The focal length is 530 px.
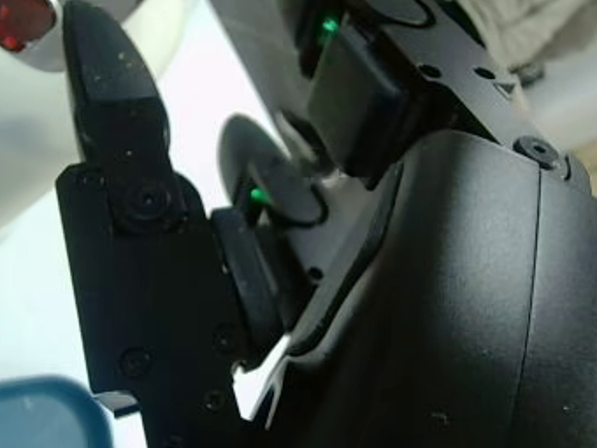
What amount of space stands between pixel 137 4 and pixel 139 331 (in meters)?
0.125

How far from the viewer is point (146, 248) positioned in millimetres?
77

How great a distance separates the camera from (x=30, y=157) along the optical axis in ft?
0.404

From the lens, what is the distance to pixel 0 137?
11.4cm

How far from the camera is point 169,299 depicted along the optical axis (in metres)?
0.074

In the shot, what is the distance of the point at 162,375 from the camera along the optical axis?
69mm

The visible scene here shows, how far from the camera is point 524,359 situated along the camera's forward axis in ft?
0.206

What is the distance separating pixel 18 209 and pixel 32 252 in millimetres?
155

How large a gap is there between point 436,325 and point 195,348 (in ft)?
0.106

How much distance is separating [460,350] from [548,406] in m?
0.012

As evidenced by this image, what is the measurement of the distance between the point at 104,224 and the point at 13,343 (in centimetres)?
21.5

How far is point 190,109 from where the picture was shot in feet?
1.466

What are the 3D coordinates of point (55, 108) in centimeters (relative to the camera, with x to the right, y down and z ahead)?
(-5.6, -2.6, 12.0)

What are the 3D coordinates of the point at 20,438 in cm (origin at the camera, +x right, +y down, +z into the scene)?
(-12.8, 9.9, 23.2)

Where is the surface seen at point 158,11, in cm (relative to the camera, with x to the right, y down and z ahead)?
(-4.4, -6.7, 16.9)

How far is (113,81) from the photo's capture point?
91mm

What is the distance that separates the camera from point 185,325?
0.240ft
